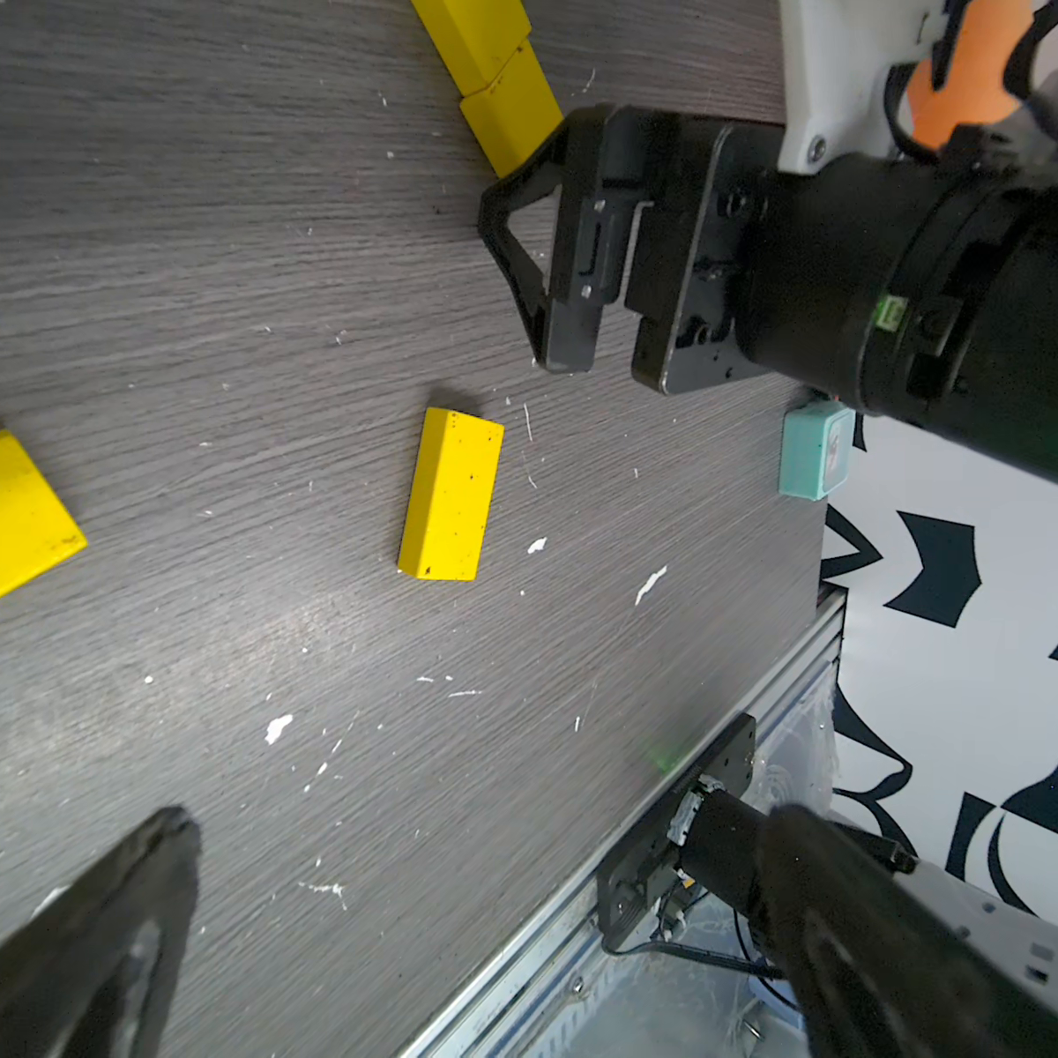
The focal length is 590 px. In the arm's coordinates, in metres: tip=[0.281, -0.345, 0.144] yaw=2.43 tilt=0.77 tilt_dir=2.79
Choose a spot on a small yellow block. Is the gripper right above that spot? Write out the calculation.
Small yellow block: at (510, 112)
Where the gripper would land: (201, 614)
Offset right in the image ~ 0.111 m
Offset up in the image ~ 0.153 m
Image right, in the arm's axes = (cos(yaw), sin(yaw)) = (cos(2.43), sin(2.43)) = (-0.757, 0.653)
Image up, in the arm's axes = (-sin(yaw), cos(yaw)) = (-0.653, -0.757)
Move = offset right * image right + offset up * image up = 0.111 * (-0.757, 0.653) + 0.153 * (-0.653, -0.757) = (-0.184, -0.043) m
Target = tip + move = (0.281, -0.345) + (-0.184, -0.043) = (0.097, -0.388) m
Length of the move = sqrt((-0.184)**2 + (-0.043)**2) = 0.189 m
Lined up (within 0.02 m)? 0.189 >= 0.02, so no
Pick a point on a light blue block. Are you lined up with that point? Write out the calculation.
Light blue block: at (821, 424)
Where the gripper would land: (201, 614)
Offset right in the image ~ 0.424 m
Offset up in the image ~ 0.032 m
Image right, in the arm's axes = (cos(yaw), sin(yaw)) = (cos(2.43), sin(2.43)) = (-0.757, 0.653)
Image up, in the arm's axes = (-sin(yaw), cos(yaw)) = (-0.653, -0.757)
Move = offset right * image right + offset up * image up = 0.424 * (-0.757, 0.653) + 0.032 * (-0.653, -0.757) = (-0.342, 0.253) m
Target = tip + move = (0.281, -0.345) + (-0.342, 0.253) = (-0.061, -0.092) m
Length of the move = sqrt((-0.342)**2 + 0.253**2) = 0.425 m
Lined up (within 0.02 m)? 0.425 >= 0.02, so no
